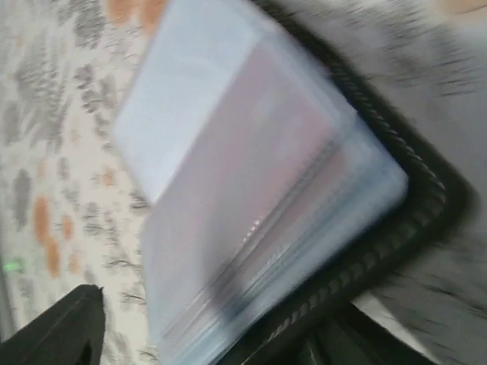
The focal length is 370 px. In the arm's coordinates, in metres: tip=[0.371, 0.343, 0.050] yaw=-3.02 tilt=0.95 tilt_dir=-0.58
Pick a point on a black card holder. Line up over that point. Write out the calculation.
Black card holder: pixel (433, 208)
Where the gripper would land: (290, 283)
Gap right in the image ≈ 0.052 m
Gap up in the image ≈ 0.024 m
Image right, in the arm's axes = (cos(yaw), sin(yaw)) = (cos(-3.02), sin(-3.02)) = (-0.993, -0.121)
Image up, in the arm's axes = (-sin(yaw), cos(yaw)) = (0.121, -0.993)
Move = gap right × image right + gap up × image up = 0.052 × (-0.993, -0.121) + 0.024 × (0.121, -0.993) = (-0.049, -0.030) m
Goal = tip + move = (0.371, 0.343) + (-0.049, -0.030) = (0.322, 0.313) m
Distance to move = √((-0.049)² + (-0.030)²) = 0.057 m
Lined up before moving (within 0.02 m)? 0.057 ≥ 0.02, so no
